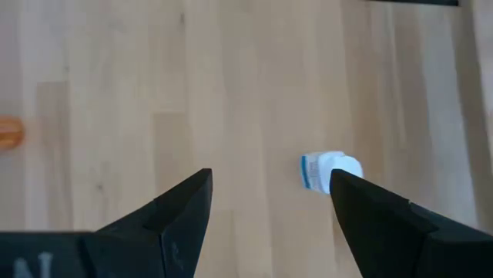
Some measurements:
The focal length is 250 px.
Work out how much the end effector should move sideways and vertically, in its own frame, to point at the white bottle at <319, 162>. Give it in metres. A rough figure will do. You'd move 0.08 m right and 0.08 m down.
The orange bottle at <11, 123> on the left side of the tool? yes
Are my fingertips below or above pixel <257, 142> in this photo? In the photo, the fingertips are below pixel <257, 142>.
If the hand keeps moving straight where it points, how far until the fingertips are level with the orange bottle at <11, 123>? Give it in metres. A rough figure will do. Around 0.16 m forward.
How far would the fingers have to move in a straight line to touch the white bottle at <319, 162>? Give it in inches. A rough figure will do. 8 in.
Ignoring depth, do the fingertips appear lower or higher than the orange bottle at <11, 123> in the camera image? In the camera image, the fingertips appear lower than the orange bottle at <11, 123>.
